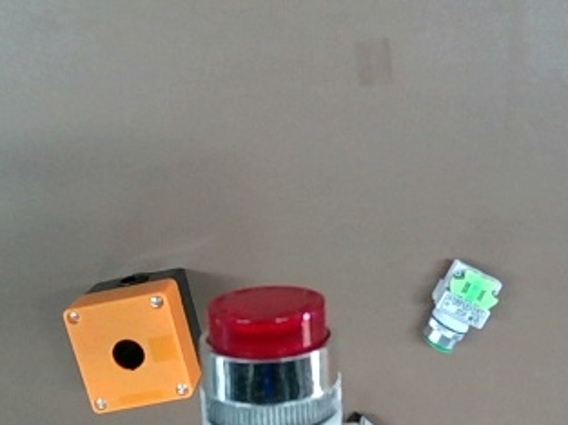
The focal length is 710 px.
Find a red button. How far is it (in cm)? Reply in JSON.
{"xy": [265, 320], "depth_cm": 12.7}
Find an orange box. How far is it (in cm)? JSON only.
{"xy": [131, 326], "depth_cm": 46.4}
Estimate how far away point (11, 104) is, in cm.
48.7
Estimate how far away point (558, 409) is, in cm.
54.9
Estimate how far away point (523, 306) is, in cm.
52.6
